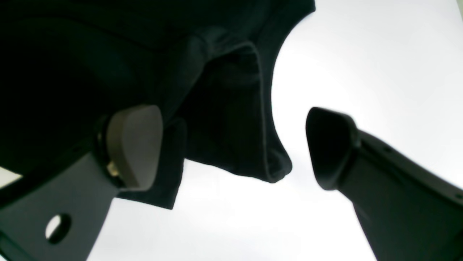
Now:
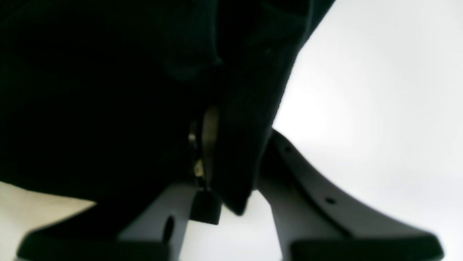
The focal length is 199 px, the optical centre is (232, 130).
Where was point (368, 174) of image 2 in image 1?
[306, 168]
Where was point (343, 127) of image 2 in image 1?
[292, 138]
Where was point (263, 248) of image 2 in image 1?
[241, 215]
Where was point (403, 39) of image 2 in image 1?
[328, 87]
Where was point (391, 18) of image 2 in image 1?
[322, 73]
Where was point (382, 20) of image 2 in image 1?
[317, 74]
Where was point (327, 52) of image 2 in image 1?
[285, 91]
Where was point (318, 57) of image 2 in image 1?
[279, 93]
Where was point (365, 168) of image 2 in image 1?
[304, 164]
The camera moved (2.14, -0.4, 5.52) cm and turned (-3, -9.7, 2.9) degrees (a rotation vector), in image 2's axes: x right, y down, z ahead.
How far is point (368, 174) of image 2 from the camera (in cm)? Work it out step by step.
Match in image 1: (306, 168)
Lens distortion: small
Without the rotation = (306, 168) rotated by (3, 9.7, -2.9) degrees = (348, 155)
Parallax in x = 348 - 368 = -20 px
Pixels from centre = 348 - 232 = 116 px
Depth = (focal length * move right - pixels from centre * move ahead) / parallax = (199 * 2.14 - 116 * 5.52) / (-20) = (425.86 - 640.32) / (-20) = -214.46 / (-20) = 10.7 cm
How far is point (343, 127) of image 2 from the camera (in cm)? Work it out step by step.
Match in image 1: (292, 138)
Lens distortion: small
Without the rotation = (292, 138) rotated by (3, 9.7, -2.9) degrees = (331, 124)
Parallax in x = 331 - 343 = -12 px
Pixels from centre = 331 - 232 = 99 px
Depth = (focal length * move right - pixels from centre * move ahead) / parallax = (199 * 2.14 - 99 * 5.52) / (-12) = (425.86 - 546.48) / (-12) = -120.62 / (-12) = 10.1 cm
